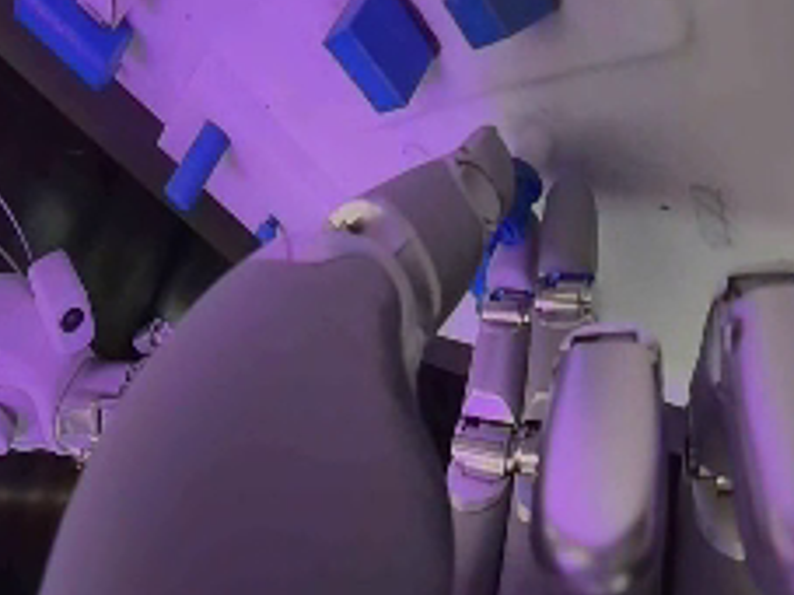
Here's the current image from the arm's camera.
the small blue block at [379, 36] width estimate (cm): 2.1
